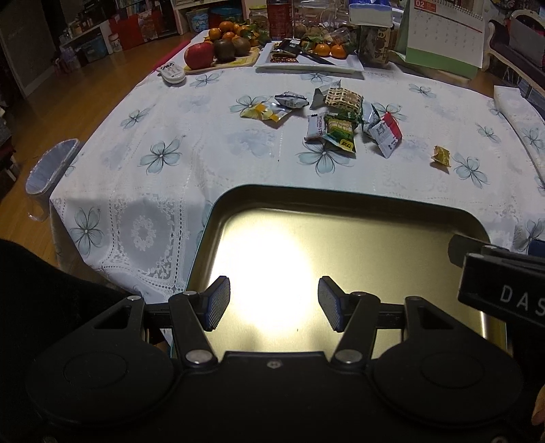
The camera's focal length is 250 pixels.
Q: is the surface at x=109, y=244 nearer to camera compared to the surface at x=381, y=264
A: No.
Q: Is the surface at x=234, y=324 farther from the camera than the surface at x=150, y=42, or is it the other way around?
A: The surface at x=150, y=42.
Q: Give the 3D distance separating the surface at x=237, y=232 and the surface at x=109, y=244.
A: Roughly 218 mm.
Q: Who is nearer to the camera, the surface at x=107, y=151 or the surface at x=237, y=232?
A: The surface at x=237, y=232.
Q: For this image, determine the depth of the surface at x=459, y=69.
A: Roughly 462 mm.
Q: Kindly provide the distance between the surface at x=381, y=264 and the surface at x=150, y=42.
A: Roughly 3057 mm.
